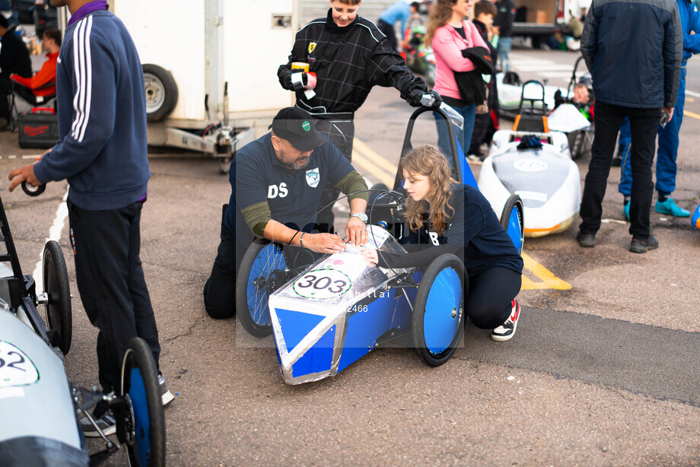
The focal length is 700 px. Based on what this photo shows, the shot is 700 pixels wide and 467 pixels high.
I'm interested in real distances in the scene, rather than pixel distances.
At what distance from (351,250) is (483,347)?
956mm

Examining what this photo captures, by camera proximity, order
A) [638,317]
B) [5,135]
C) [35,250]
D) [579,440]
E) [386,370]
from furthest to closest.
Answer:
[5,135]
[35,250]
[638,317]
[386,370]
[579,440]

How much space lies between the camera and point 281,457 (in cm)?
291

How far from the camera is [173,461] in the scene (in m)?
2.87

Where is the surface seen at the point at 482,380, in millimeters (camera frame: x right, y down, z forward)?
(674, 752, 3551)

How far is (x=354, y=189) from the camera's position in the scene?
4.12 metres

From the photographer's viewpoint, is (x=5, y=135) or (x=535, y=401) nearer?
(x=535, y=401)

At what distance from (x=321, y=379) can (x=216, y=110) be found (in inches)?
169

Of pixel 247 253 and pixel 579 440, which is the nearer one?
pixel 579 440

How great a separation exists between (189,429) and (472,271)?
173 centimetres

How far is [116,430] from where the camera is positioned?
2797mm

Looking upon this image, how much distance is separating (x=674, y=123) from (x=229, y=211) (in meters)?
3.94

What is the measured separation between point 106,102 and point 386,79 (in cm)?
252

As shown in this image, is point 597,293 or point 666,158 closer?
point 597,293

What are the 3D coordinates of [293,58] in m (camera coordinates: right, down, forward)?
(-0.40, -1.23, 4.86)

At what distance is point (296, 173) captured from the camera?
3.97 metres

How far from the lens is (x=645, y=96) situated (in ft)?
16.5

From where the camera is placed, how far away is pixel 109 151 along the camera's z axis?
275 cm

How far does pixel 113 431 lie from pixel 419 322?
1473 mm

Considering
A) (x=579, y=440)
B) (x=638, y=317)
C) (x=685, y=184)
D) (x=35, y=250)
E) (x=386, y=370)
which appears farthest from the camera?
(x=685, y=184)

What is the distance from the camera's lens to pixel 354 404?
10.9 feet

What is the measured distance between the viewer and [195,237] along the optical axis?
18.2 ft

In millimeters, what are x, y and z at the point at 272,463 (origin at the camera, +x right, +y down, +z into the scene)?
(-319, 950, 2871)
